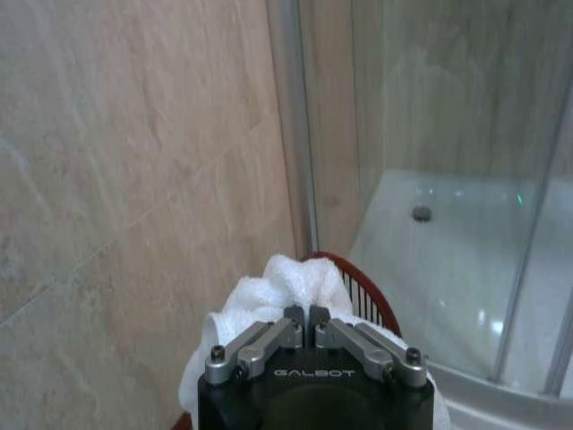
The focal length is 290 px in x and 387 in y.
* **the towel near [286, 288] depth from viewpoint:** 20.0 cm
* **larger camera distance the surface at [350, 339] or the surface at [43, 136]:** the surface at [43, 136]
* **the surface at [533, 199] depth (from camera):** 40.8 cm
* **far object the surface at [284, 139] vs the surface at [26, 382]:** the surface at [284, 139]
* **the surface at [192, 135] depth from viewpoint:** 32.6 cm
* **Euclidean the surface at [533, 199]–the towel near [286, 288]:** 40.4 cm
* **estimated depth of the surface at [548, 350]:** 48.7 cm
